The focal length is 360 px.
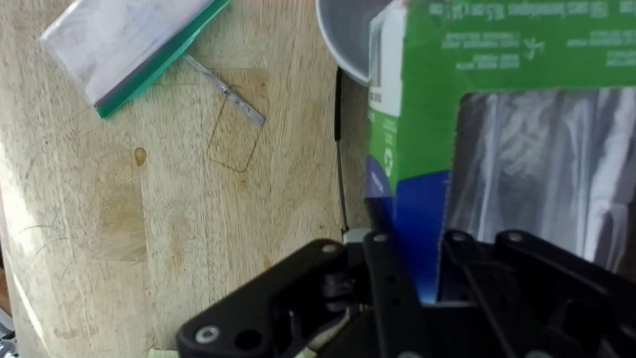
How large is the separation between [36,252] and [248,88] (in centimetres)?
28.5

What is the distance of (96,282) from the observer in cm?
37.5

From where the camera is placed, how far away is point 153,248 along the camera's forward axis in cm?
36.0

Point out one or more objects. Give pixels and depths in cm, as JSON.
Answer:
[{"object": "blue box", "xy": [431, 134], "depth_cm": 11.6}]

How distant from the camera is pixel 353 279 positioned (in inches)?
4.86

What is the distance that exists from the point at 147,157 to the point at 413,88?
30.1cm

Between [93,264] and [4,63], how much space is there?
20.9 centimetres

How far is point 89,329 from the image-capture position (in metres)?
0.387

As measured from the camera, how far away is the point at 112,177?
352mm

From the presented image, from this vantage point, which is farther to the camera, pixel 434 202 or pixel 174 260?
pixel 174 260

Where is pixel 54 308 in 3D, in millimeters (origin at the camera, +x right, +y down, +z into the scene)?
(-282, 134, 387)

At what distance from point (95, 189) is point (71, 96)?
89 mm

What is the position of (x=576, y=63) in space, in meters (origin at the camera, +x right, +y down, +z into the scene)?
(0.076, -0.035, 0.108)

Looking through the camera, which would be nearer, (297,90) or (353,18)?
(353,18)

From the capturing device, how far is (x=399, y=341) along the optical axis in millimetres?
73

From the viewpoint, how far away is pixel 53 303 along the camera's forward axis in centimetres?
38.7

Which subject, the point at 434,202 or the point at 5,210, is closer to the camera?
the point at 434,202

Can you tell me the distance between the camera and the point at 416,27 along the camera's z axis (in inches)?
4.20
